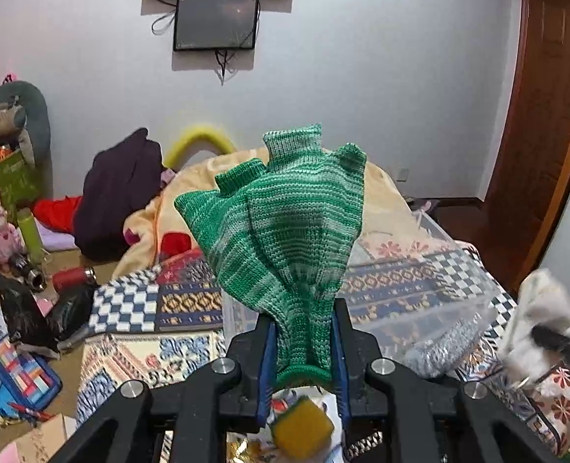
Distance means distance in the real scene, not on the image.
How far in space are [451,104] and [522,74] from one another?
2.341ft

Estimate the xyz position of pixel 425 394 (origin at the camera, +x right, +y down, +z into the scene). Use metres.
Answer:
(0.034, 0.041, 0.062)

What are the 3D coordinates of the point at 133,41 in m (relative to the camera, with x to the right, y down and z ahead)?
(-0.780, -0.940, 1.164)

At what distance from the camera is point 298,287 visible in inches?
4.16

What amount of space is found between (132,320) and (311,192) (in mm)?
282

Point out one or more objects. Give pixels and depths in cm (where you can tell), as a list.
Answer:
- black-and-white bag (365, 451): 16.2 cm
- yellow sponge (301, 426): 15.7 cm
- clear plastic bin (429, 303)
- green knitted glove (286, 228): 10.6 cm
- wooden door (538, 135): 148.5 cm

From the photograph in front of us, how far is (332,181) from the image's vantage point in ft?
0.357

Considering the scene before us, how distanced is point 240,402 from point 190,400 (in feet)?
0.042

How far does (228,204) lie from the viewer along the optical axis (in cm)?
11.7

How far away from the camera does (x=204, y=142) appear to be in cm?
152.7

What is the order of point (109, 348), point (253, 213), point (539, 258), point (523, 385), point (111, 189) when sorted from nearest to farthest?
1. point (253, 213)
2. point (523, 385)
3. point (109, 348)
4. point (111, 189)
5. point (539, 258)

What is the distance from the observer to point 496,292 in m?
0.241

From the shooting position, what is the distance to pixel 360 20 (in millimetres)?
1341

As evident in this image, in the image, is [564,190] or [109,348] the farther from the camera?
[564,190]

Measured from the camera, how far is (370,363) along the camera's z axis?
7.6cm

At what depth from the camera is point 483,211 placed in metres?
2.129

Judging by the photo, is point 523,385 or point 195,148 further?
point 195,148

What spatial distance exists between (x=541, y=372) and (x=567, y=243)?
52.36 inches
